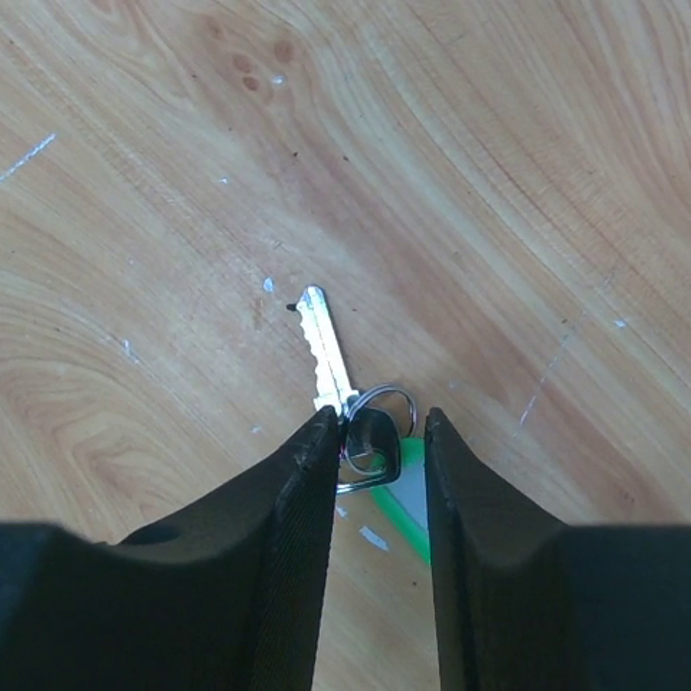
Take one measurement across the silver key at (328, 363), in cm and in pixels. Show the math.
Physical span ≈ 3.4 cm
Endpoints: (314, 286), (339, 417)
Apparent span = √((339 − 314)² + (417 − 286)²) = 133 px
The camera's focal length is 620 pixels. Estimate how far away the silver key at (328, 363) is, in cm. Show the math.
Distance = focal length × physical span ÷ apparent span = 620 × 3.4 ÷ 133 = 15.8 cm
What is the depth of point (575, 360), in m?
0.157
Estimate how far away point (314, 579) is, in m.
0.107
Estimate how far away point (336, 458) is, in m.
0.136
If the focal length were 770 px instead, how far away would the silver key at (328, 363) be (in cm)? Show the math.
Distance = focal length × physical span ÷ apparent span = 770 × 3.4 ÷ 133 = 19.7 cm
